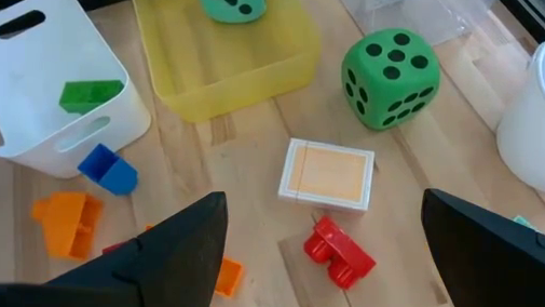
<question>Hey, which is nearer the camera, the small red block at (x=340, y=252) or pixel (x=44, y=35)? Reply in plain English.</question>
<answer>The small red block at (x=340, y=252) is nearer the lens.</answer>
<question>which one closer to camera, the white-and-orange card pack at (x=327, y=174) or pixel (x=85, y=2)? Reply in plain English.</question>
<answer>That's the white-and-orange card pack at (x=327, y=174).</answer>
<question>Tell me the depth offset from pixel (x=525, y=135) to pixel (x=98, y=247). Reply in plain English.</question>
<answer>It's 56 millimeters farther away.</answer>
